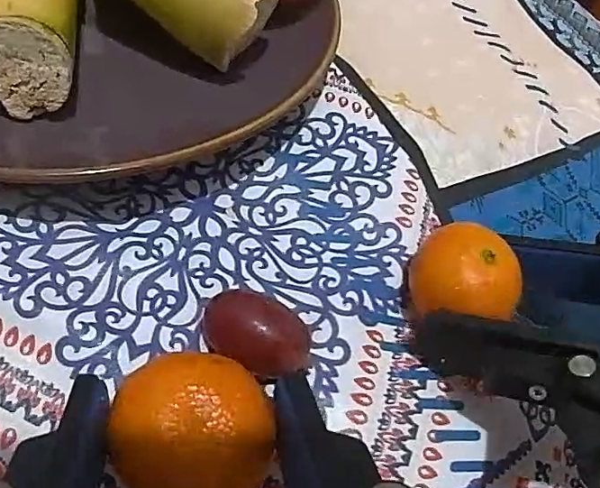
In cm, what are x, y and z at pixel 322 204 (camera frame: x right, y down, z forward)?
(0.7, -1.3, 17.6)

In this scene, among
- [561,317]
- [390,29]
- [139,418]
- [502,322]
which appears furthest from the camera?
[390,29]

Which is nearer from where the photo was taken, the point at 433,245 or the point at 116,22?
the point at 433,245

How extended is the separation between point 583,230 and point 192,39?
0.577 ft

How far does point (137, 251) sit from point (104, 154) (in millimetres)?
29

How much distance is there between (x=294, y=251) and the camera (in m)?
0.166

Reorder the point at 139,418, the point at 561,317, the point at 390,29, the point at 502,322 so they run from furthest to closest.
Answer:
the point at 390,29
the point at 561,317
the point at 502,322
the point at 139,418

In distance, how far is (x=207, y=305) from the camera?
0.459 feet

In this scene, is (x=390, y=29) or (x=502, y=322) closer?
(x=502, y=322)

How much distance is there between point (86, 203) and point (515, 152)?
0.172 metres

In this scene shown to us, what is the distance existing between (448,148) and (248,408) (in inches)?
5.38

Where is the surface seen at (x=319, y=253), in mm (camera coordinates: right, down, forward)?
(6, 3, 168)

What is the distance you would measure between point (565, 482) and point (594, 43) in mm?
277

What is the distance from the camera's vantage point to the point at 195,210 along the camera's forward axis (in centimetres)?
16.2

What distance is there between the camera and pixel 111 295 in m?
0.141

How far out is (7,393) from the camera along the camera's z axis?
0.120 meters

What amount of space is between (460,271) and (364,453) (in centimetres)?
7.0

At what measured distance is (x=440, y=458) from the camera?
141 millimetres

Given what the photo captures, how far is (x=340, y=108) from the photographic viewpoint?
0.642ft

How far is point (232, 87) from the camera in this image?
7.01 inches

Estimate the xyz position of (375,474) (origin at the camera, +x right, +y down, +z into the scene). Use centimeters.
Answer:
(1.4, 3.8, 8.8)

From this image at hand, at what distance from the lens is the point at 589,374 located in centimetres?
11.2

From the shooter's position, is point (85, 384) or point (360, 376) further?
point (360, 376)
